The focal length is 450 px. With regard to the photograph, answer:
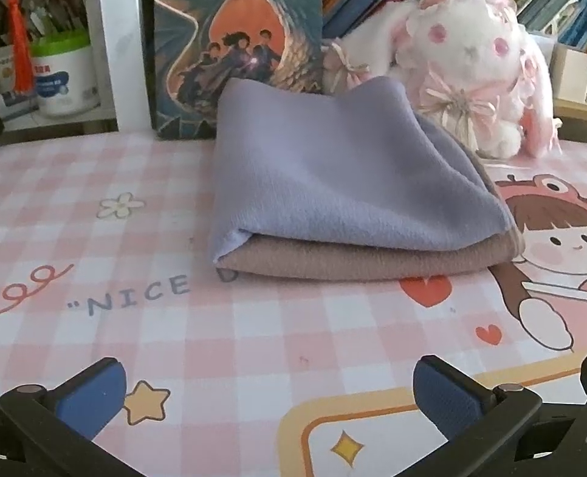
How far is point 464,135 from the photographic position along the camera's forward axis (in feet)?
1.370

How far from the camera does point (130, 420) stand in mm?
192

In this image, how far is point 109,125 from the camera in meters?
0.517

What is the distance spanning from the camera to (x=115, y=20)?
1.301ft

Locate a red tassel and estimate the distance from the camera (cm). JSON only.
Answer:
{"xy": [18, 33], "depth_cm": 40.6}

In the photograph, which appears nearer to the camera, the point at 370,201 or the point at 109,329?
the point at 109,329

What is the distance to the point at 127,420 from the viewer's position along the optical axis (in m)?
0.191

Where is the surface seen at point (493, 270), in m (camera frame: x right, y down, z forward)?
(0.138, 0.021, 0.291)

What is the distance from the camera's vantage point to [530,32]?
1.654 feet

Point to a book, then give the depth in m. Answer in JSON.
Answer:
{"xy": [240, 15], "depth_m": 0.389}

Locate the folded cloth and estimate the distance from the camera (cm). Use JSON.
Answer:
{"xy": [349, 191], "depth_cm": 27.6}

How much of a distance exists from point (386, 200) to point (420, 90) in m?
0.200

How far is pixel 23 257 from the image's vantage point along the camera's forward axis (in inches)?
11.28

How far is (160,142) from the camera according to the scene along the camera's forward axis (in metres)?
0.441

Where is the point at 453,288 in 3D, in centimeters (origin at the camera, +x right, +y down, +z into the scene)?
(10.1, 3.1, 27.5)

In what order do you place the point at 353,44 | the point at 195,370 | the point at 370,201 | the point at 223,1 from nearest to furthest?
the point at 195,370 < the point at 370,201 < the point at 223,1 < the point at 353,44

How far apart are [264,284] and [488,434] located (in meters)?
0.209

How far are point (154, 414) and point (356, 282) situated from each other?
5.67 inches

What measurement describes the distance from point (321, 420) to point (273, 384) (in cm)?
3.0

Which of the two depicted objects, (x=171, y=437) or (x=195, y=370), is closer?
(x=171, y=437)
